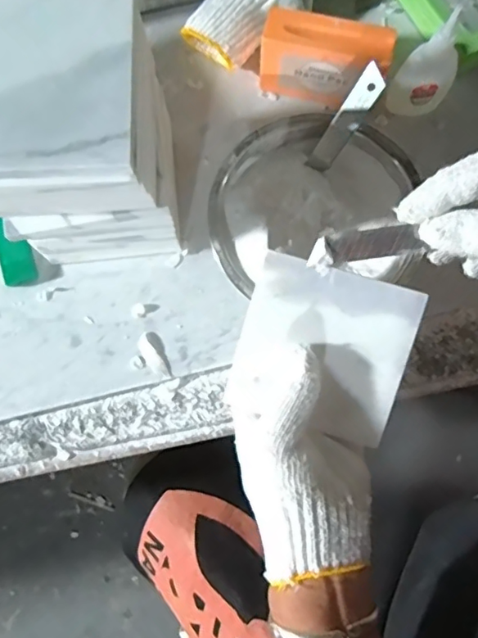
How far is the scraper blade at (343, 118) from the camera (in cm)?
36.7
